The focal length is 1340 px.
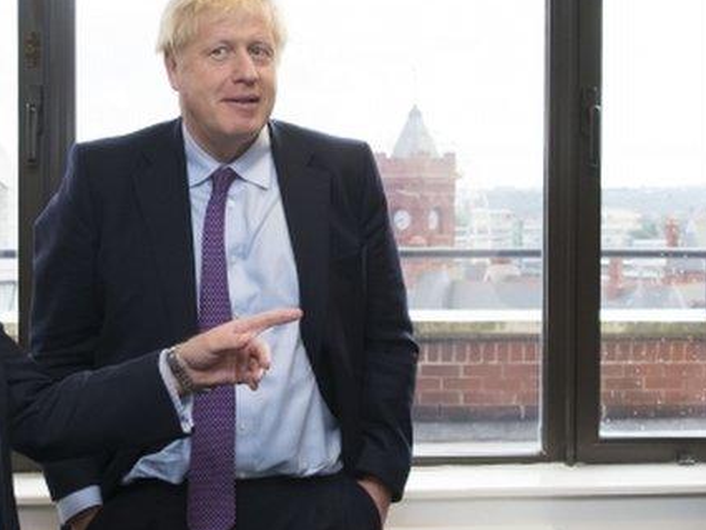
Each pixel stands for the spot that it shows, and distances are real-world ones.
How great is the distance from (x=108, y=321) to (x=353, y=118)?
1169mm

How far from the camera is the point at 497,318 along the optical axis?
324cm

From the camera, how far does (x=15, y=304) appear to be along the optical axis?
10.4 feet

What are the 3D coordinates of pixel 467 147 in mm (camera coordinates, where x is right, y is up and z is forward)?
(276, 283, 3217)

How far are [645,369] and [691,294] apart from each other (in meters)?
0.22

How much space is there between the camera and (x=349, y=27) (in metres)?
3.19

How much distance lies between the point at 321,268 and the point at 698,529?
4.34 feet

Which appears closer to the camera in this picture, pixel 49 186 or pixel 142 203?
pixel 142 203

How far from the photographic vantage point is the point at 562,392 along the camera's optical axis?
3214 mm

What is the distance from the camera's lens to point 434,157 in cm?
322

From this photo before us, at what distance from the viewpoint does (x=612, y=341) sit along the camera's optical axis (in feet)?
10.6

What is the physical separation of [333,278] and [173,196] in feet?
0.95

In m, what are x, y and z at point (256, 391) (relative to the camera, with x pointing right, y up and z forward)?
(-0.15, -0.20, 2.12)

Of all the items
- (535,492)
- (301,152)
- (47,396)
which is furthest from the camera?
(535,492)

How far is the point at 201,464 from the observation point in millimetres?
2074

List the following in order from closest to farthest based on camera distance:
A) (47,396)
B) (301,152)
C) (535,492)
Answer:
(47,396) < (301,152) < (535,492)

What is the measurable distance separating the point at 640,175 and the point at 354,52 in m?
0.75

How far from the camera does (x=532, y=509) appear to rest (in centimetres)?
299

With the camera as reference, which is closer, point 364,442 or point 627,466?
point 364,442

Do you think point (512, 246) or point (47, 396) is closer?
point (47, 396)

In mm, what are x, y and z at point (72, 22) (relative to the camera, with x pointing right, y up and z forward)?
(-643, 555, 3119)

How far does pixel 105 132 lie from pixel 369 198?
1078 millimetres

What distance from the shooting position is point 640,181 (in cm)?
322
